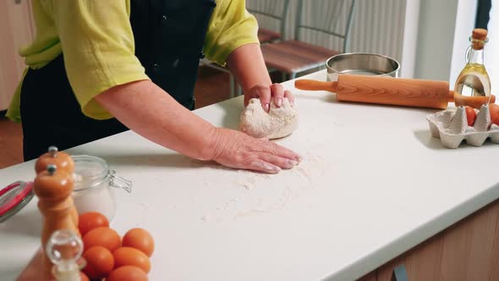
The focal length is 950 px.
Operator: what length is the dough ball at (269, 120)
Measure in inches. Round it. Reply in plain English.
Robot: The maximum extent of the dough ball at (269, 120) is roughly 5 inches.
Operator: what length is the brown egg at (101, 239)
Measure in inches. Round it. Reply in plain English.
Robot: The maximum extent of the brown egg at (101, 239) is roughly 2 inches.
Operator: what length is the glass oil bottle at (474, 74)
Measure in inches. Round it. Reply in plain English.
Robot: The maximum extent of the glass oil bottle at (474, 74) is roughly 7 inches.
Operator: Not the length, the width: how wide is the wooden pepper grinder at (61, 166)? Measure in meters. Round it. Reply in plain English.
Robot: To fit around the wooden pepper grinder at (61, 166), the fingers should spread 0.06 meters.
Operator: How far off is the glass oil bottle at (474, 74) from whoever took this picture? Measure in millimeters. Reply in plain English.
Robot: In this image, the depth of the glass oil bottle at (474, 74) is roughly 2117 millimeters.
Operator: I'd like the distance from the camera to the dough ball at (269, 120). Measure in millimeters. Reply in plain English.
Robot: The dough ball at (269, 120) sits 2026 millimeters from the camera.
